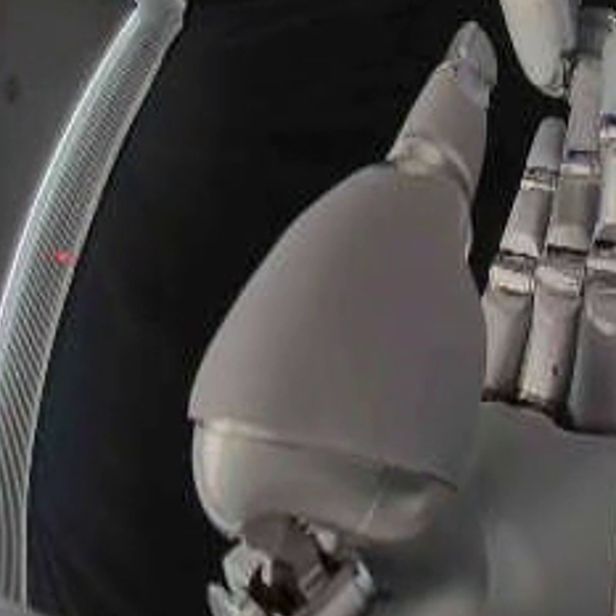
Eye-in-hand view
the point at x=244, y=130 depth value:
98.1 cm
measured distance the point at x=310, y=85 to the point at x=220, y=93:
36.3 cm
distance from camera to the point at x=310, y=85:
90.9 cm
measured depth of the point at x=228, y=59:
116.0 cm
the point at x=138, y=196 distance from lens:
115.6 cm
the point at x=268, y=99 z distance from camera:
97.6 cm
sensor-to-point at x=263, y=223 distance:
83.9 cm
